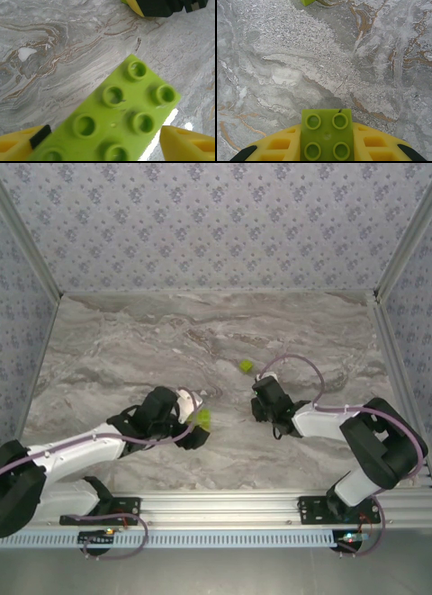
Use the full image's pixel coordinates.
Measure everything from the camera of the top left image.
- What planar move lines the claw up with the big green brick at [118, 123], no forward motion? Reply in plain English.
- To aim the arm at the big green brick at [118, 123], jog it 0.5 cm to the right and 3.2 cm up.
